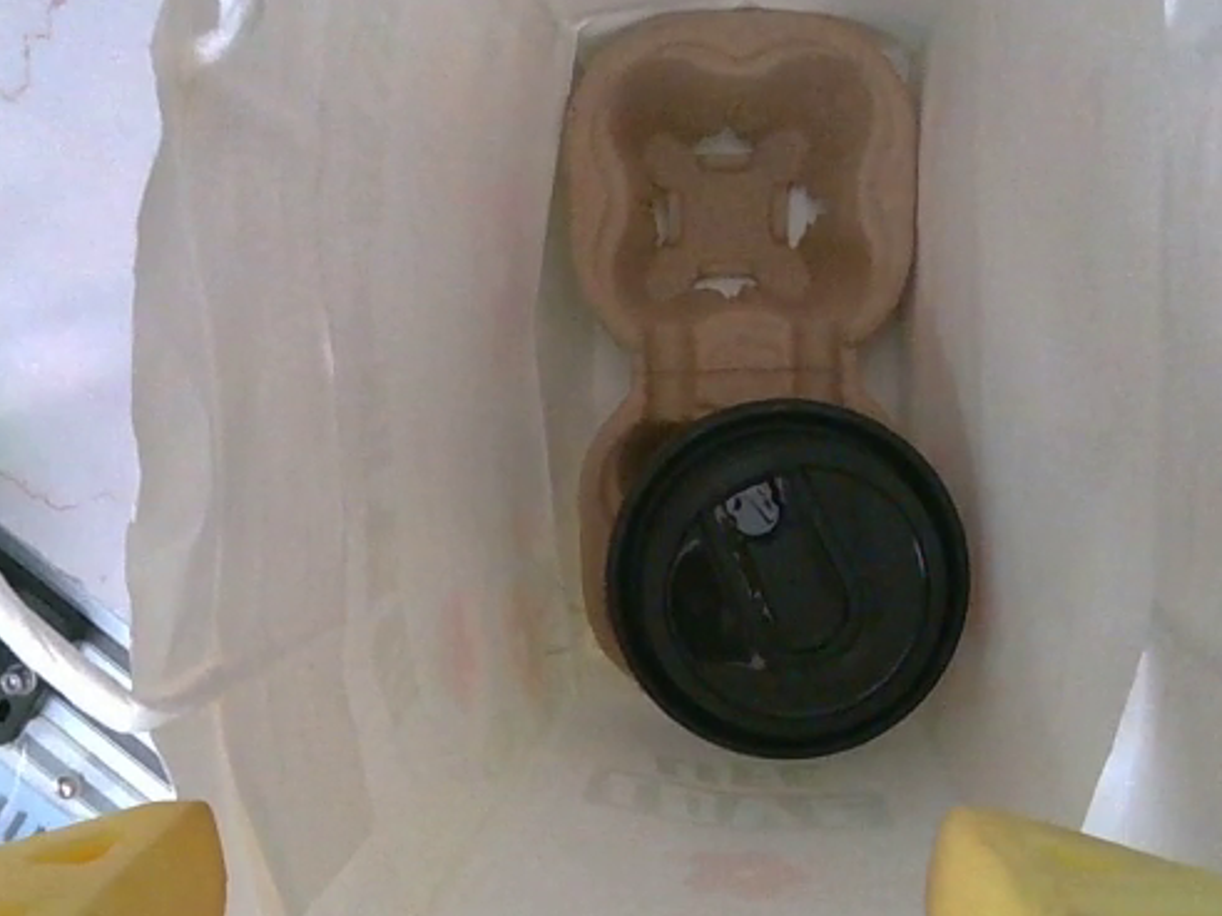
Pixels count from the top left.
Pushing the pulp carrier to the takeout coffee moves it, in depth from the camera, closer
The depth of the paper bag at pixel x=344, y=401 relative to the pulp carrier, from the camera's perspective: closer.
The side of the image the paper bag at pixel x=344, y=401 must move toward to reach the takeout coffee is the right.
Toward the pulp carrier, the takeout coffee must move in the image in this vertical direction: up.
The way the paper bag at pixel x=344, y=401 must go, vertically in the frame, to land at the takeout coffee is down.
